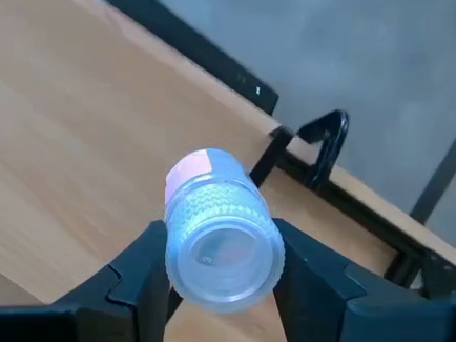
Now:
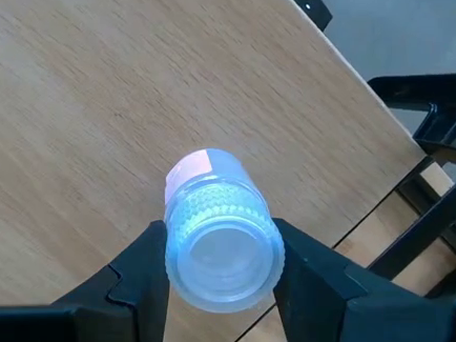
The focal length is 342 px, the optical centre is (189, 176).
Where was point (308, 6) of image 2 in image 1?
[258, 93]
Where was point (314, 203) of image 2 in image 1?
hidden
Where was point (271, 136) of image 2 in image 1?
[183, 142]
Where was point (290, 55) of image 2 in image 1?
[185, 99]
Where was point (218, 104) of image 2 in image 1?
[150, 129]
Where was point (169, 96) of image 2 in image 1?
[124, 127]
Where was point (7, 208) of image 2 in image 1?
[40, 200]
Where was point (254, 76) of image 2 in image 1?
[168, 112]
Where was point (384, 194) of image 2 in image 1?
[257, 167]
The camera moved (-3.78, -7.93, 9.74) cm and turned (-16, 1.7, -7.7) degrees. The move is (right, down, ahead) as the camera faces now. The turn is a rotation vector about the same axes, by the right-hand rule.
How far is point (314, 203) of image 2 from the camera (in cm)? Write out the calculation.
Same point in image 1: hidden, so can't triangulate
Depth ≈ 15.0 cm
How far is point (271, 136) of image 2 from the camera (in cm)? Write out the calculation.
Same point in image 1: (183, 142)
Lens distortion: small
Corrected for the turn = (183, 142) rotated by (16, -1.7, 7.7) degrees = (184, 39)
Shift in y = 39 - 136 = -97 px
Pixels from centre = 39 - 176 = -137 px
Depth = (focal length · move down - pixels from centre · move ahead) / shift = (342 · (-7.93) - (-137) · 9.74) / (-97) = (-2712.06 - (-1334.38)) / (-97) = -1377.68 / (-97) = 14.2 cm
